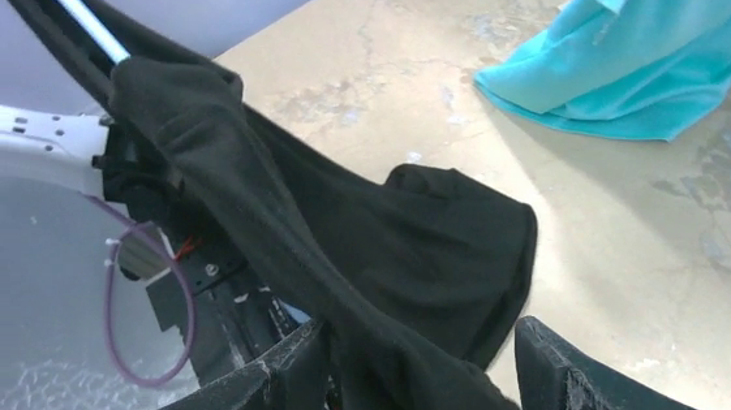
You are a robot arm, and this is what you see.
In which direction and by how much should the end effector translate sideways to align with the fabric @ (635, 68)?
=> right by 18.3 cm
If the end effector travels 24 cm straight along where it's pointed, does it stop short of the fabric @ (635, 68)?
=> yep
